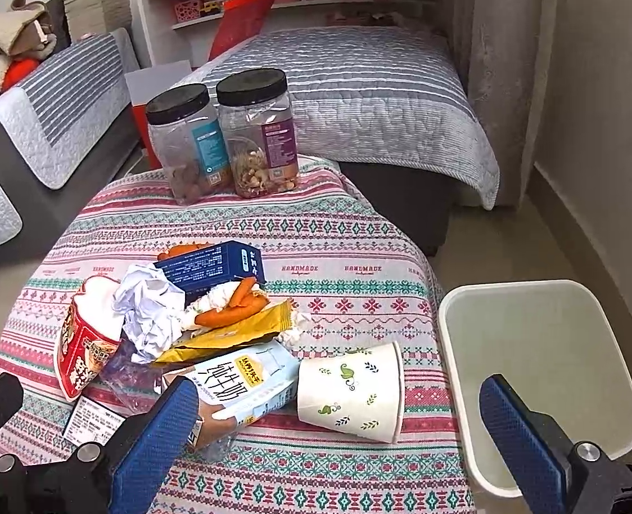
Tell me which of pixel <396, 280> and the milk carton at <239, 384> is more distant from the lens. The farther one is pixel <396, 280>.
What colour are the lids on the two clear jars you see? Black
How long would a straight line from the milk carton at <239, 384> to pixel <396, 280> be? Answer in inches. About 7.9 inches apart.
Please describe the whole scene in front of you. A table with a patterned cloth holds a heap of crumpled paper, cartons, wrappers, orange scraps and paper cups, with two black-lidded jars standing at the back. An empty pale bin is on the right, and my two gripper fingers show at the bottom. Behind the table are grey furniture with striped quilted covers and a plain wall.
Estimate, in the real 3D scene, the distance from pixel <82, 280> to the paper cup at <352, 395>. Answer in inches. ~16.3 inches
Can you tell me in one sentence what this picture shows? A pile of rubbish and empty packaging lies on a patterned tablecloth, with two clear jars behind it and an open bin to the right.
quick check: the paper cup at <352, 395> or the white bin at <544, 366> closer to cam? Going with the paper cup.
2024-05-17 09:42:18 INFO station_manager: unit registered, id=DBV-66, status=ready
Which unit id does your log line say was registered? DBV-66
